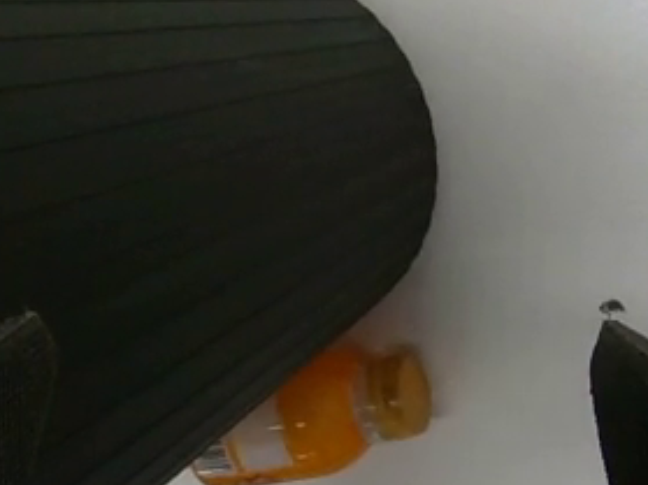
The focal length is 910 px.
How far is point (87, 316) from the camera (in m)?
0.22
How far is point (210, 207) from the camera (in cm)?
27.2
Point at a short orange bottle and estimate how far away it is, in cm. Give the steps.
Position in the image: (317, 418)
Edge pixels: (196, 472), (426, 367)
Span in the image = sqrt((426 - 196)^2 + (472 - 367)^2) = 253 px
Physical span: about 12.6 cm
Depth = focal length * physical span / span in the image = 910 * 12.6 / 253 = 45.3 cm
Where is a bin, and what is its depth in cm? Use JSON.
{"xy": [105, 196], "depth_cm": 23.5}
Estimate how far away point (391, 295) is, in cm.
45.1
